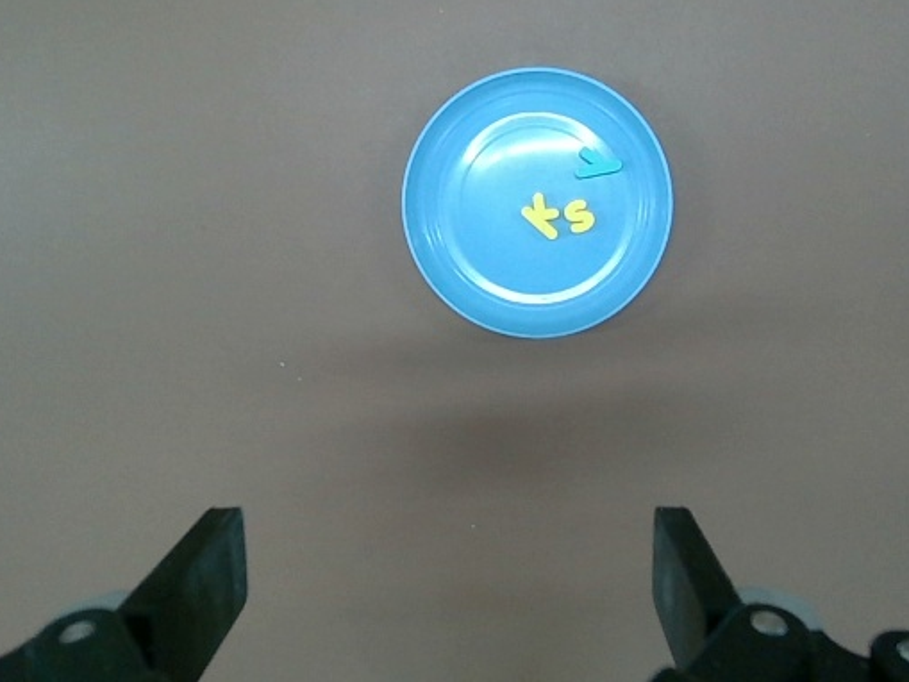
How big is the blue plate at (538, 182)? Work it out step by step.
True size ≈ 19.8 cm
Edge pixels: (402, 202), (672, 202)
Size in the image = 672 − 402 = 270 px
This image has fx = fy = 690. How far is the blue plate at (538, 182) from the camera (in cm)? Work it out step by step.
Distance from the camera = focal length × true size ÷ size in the image = 690 × 19.8 ÷ 270 = 50.6 cm
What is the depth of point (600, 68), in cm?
51.8
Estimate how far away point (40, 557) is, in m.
0.584
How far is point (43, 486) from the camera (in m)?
0.578
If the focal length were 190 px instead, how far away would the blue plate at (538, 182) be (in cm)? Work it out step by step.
Distance from the camera = focal length × true size ÷ size in the image = 190 × 19.8 ÷ 270 = 13.9 cm
